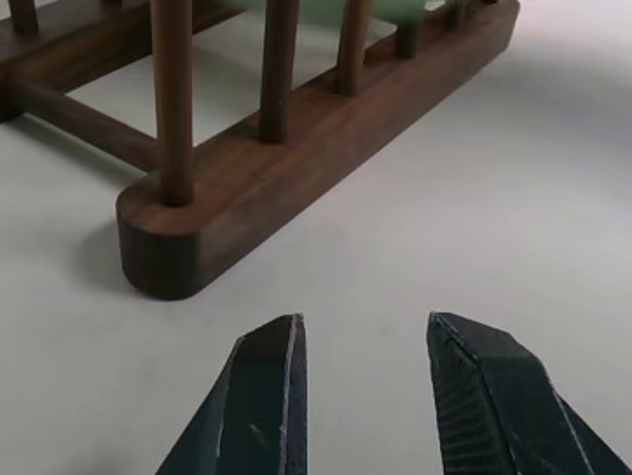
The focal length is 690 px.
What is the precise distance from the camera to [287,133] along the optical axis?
7.38 inches

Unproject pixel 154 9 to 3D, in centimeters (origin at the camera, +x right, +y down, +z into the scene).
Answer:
(-3.1, -4.3, 13.2)

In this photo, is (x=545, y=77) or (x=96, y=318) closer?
(x=96, y=318)

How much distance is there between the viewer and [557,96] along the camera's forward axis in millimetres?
270

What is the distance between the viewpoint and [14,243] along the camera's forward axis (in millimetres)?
171

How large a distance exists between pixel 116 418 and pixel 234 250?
54 millimetres

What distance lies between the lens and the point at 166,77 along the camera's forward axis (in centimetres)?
14.0

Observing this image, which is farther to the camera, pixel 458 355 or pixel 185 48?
pixel 185 48

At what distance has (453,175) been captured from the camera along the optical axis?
0.22 meters

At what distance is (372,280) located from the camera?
0.579ft

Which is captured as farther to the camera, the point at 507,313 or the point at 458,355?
the point at 507,313

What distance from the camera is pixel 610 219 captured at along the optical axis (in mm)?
209

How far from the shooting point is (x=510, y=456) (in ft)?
0.22

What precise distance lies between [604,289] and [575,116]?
0.320 feet

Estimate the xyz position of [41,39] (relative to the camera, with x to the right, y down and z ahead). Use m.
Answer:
(-0.087, -0.063, 0.220)

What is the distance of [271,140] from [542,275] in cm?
8.1

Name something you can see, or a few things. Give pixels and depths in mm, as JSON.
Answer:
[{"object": "rack", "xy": [288, 180], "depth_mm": 182}]

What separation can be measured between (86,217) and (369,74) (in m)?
0.10
